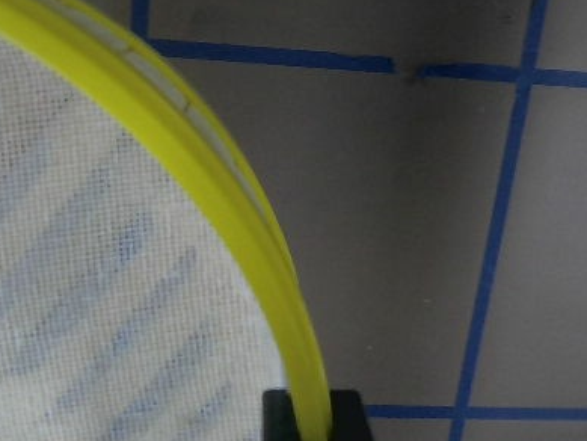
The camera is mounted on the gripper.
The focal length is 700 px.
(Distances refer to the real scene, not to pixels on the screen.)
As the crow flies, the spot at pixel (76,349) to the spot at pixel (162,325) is 0.02 m.
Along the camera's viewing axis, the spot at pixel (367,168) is 0.44 m out.
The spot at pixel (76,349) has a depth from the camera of 0.17 m.
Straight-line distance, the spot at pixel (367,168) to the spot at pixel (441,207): 0.06 m.
